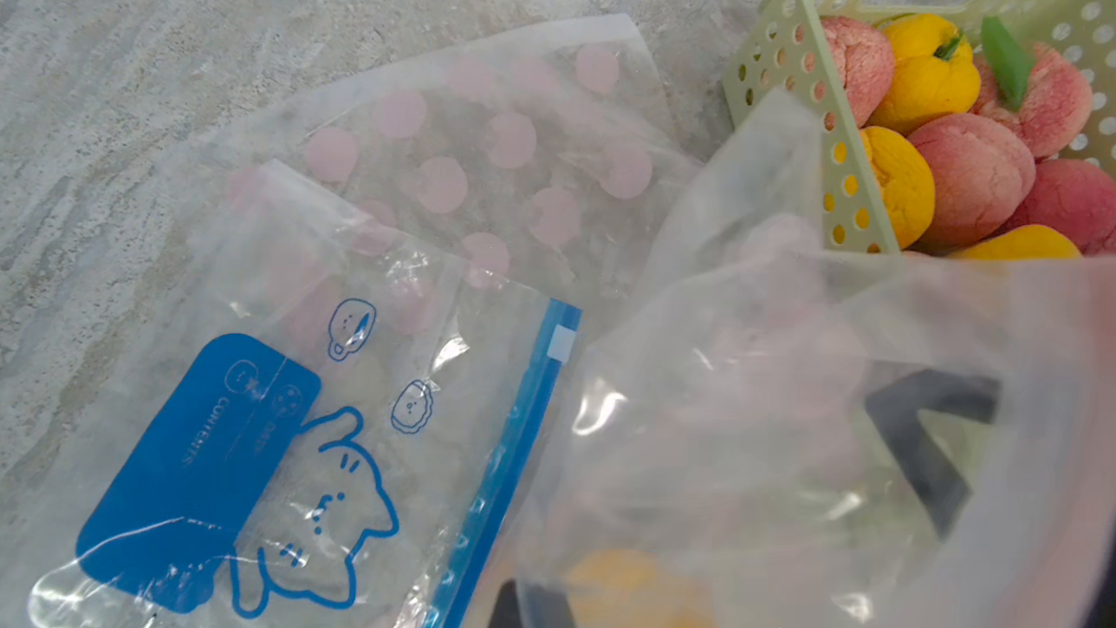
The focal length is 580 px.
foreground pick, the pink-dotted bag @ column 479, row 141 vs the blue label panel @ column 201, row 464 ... the blue label panel
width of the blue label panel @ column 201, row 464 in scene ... 4.7 centimeters
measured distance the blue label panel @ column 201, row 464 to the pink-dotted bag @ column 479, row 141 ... 17.8 centimeters
